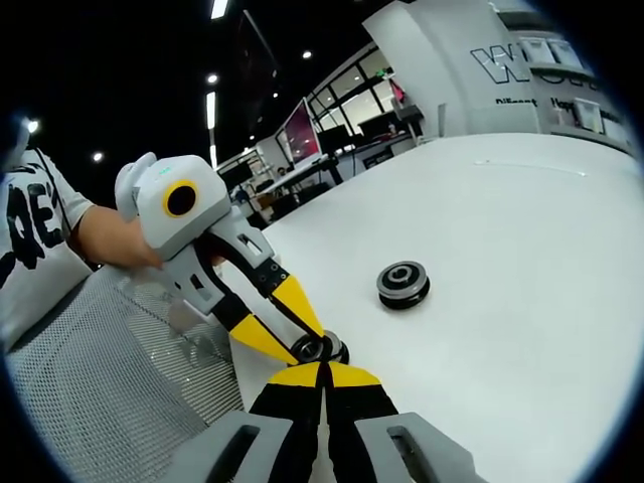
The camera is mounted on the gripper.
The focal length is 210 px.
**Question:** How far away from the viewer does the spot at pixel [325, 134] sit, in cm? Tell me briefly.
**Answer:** From the viewpoint of this photo, the spot at pixel [325, 134] is 221.9 cm away.

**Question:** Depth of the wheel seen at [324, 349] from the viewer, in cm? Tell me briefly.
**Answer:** The wheel seen at [324, 349] appears at a camera distance of 13.2 cm.

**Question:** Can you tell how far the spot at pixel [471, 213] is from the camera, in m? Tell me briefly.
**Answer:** Seen from the camera, the spot at pixel [471, 213] lies at a depth of 0.218 m.

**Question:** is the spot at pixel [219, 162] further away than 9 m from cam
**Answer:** no

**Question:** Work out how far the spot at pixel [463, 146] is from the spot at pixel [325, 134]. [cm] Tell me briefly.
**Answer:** Between the spot at pixel [463, 146] and the spot at pixel [325, 134], the distance is 202.6 cm.

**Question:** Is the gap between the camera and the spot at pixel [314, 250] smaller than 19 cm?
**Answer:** no

